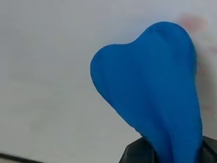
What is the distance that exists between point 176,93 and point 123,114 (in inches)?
0.71

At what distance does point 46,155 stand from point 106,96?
73 millimetres

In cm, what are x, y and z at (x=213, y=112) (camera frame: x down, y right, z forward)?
(1.3, 4.4, 11.4)

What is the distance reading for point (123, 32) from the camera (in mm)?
107

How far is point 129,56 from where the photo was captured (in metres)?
0.095

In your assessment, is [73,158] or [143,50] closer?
[143,50]

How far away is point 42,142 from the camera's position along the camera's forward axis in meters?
0.147

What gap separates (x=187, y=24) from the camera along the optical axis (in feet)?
0.326

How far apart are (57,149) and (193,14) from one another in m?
0.095

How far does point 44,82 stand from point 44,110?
1.6 centimetres

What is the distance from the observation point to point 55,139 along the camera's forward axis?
0.468ft

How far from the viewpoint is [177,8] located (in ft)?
0.320

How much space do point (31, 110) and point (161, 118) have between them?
7.1 centimetres

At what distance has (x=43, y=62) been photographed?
0.118m

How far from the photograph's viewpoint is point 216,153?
0.236 ft

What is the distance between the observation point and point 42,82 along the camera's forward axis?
12.4 centimetres

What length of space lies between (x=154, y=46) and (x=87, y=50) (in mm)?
31

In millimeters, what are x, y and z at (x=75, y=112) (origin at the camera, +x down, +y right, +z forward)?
(14, -14, 129)

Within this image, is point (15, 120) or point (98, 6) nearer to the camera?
point (98, 6)

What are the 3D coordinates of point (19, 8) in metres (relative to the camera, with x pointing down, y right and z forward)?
(-0.025, -0.031, 0.107)
